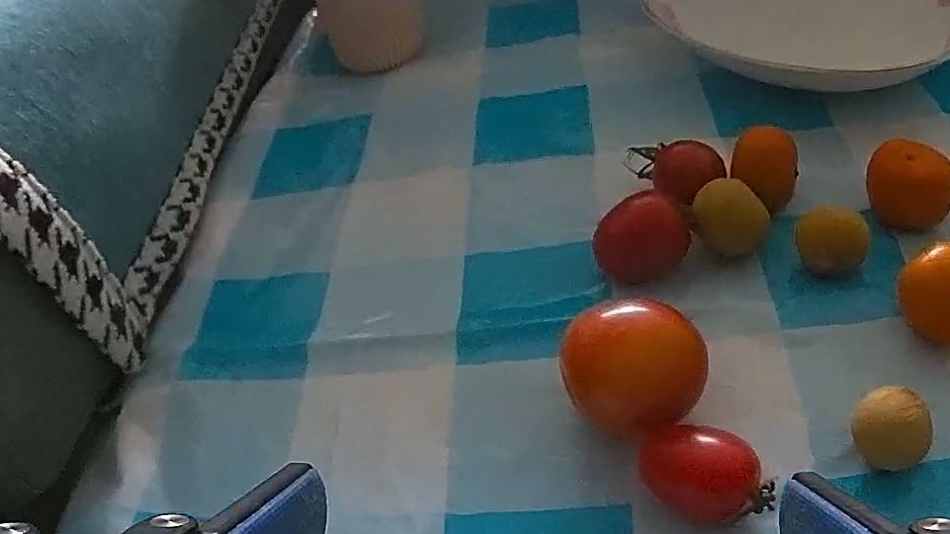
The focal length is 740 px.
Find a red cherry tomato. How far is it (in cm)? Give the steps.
Pixel: (705, 473)
Opposite edges: (647, 487), (758, 459)
Apparent size = sqrt((758 - 647)^2 + (487 - 459)^2) = 114 px
Real size ≈ 3.1 cm
Depth = focal length * real size / apparent size = 740 * 3.1 / 114 = 20.1 cm
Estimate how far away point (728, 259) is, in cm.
26.3
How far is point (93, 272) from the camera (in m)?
0.231
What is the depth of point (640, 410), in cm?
19.9
